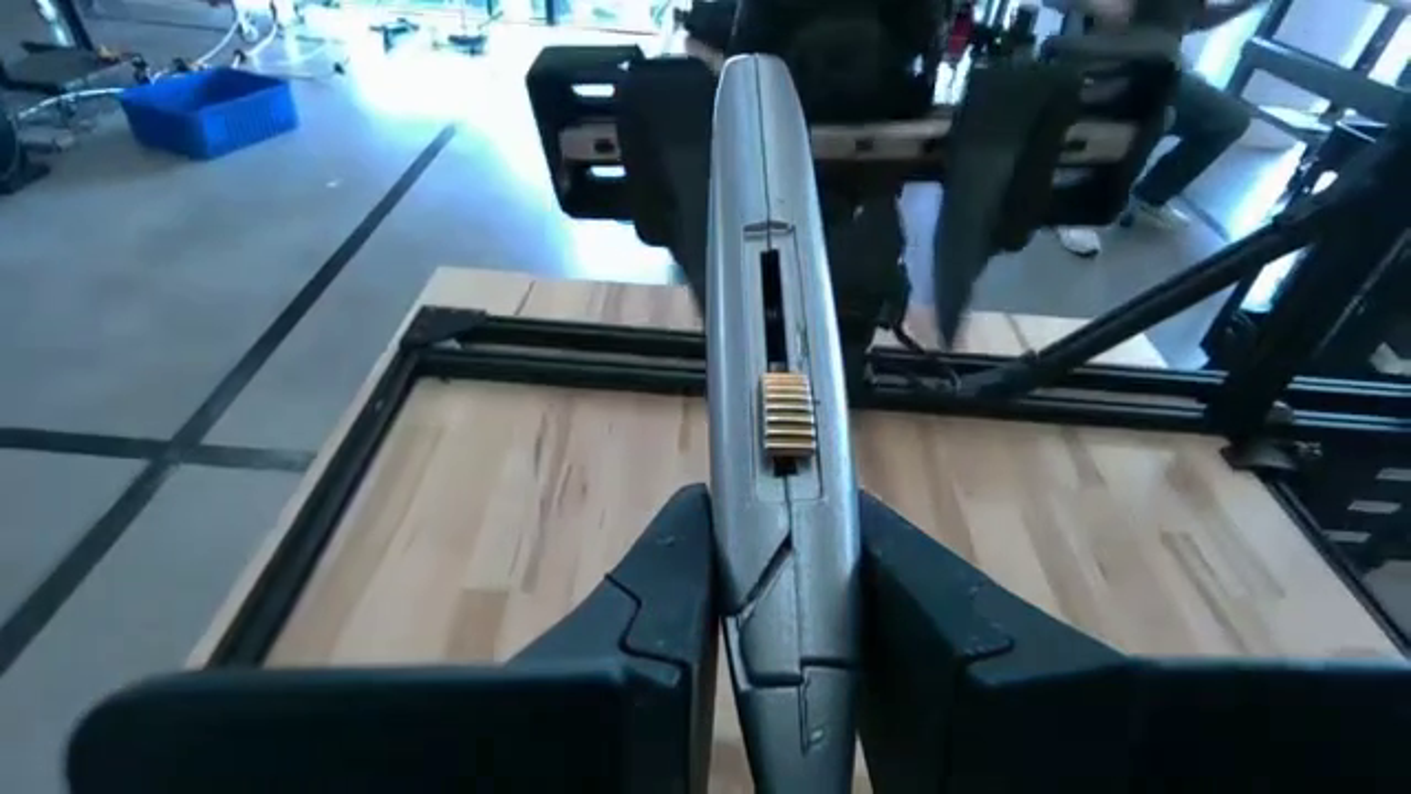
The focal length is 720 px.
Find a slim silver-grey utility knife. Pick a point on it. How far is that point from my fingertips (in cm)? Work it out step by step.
Where the fingertips would meet: pixel (777, 528), depth ~ 11.0 cm
Slim silver-grey utility knife: pixel (770, 420), depth ~ 9.1 cm
Ahead = object depth - fingertip depth = 9.1 - 11.0 = -1.9 cm
Right of the fingertips ~ -0.3 cm
Down from the fingertips ~ -1.7 cm
Total distance = sqrt(ahead**2 + right**2 + down**2) = sqrt((-1.9)**2 + (-0.3)**2 + (-1.7)**2) = 2.6 cm
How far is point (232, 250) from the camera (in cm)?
288.3
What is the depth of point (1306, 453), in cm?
63.7
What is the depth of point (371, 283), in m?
2.754
